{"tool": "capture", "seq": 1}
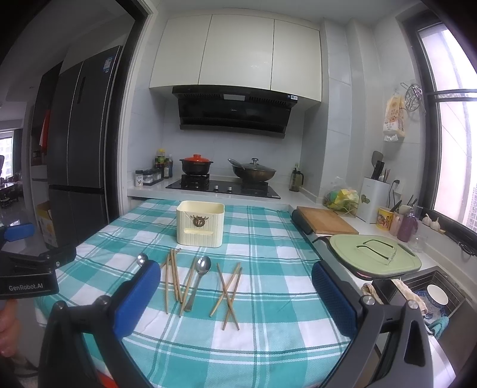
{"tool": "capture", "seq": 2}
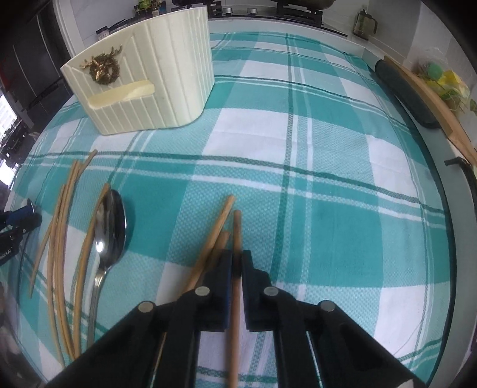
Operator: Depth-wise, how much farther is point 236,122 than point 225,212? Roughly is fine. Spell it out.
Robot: Forty-four millimetres.
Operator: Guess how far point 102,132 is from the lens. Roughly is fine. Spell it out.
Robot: One hundred eighty-six millimetres.
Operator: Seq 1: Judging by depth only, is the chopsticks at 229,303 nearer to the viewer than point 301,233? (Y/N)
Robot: Y.
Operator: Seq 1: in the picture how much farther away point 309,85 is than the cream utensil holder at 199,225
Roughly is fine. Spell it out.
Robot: Four hundred thirty-five millimetres.
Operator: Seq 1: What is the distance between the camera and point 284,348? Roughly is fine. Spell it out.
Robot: Two hundred sixty-two millimetres.
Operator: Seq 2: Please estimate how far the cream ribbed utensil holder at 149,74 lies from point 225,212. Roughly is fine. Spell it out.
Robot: One hundred forty-three millimetres.
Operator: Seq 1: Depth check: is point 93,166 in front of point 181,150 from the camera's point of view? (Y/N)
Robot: Y.
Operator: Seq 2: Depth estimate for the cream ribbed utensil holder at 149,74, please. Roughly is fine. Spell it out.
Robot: One hundred twenty millimetres.
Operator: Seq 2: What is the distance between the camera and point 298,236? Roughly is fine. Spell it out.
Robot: One hundred thirty-two millimetres.
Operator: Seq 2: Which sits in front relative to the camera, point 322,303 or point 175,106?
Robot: Point 322,303.
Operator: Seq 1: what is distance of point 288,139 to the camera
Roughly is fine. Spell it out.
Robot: One thousand five hundred twenty millimetres.
